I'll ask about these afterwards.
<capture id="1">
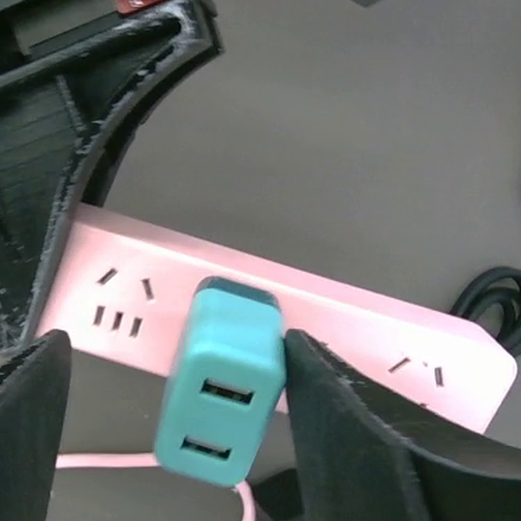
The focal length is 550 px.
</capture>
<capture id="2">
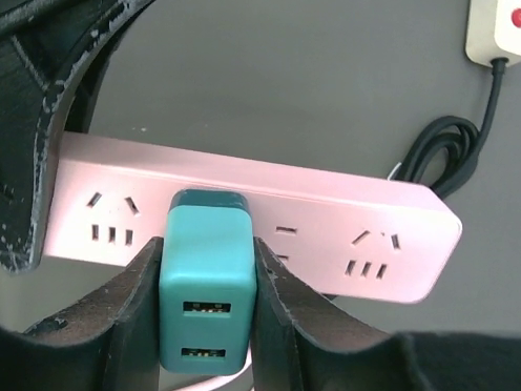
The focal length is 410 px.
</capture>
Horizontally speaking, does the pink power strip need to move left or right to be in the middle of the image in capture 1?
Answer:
right
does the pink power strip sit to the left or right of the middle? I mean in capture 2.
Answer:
right
